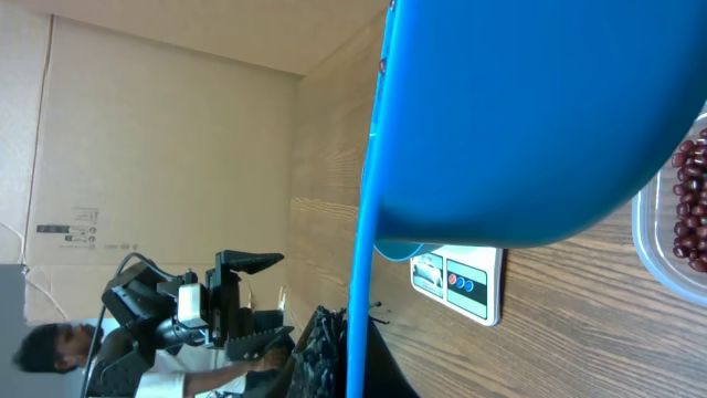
closer one (the spot at <94, 260>, the spot at <341, 283>): The spot at <341, 283>
deeper object, the spot at <118, 302> vs the spot at <317, 81>: The spot at <317, 81>
depth order the spot at <492, 343> vs the spot at <67, 198> - farther: The spot at <67, 198>
depth to the spot at <491, 364>: 399 mm
3D distance between the spot at <492, 343> and the spot at <317, 81>: 819 mm
